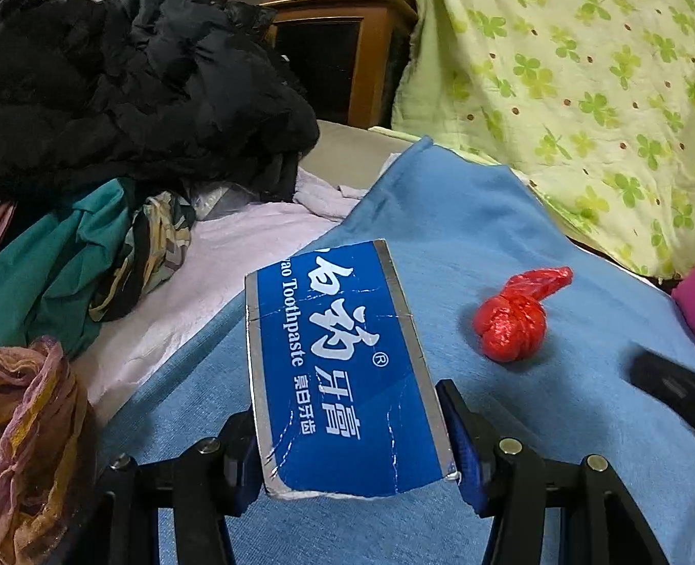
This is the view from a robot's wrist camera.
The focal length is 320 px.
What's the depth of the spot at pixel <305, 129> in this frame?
454 millimetres
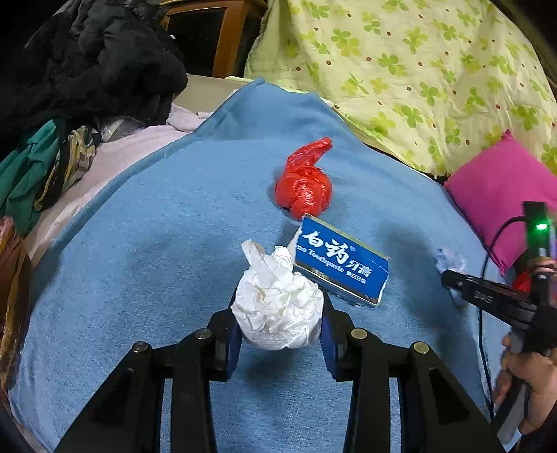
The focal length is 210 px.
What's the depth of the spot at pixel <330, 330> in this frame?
83 millimetres
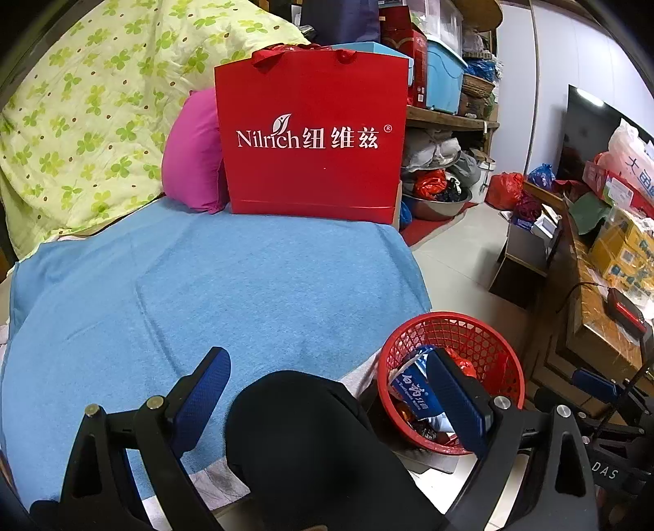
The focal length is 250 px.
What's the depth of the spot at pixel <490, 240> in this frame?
1208 millimetres
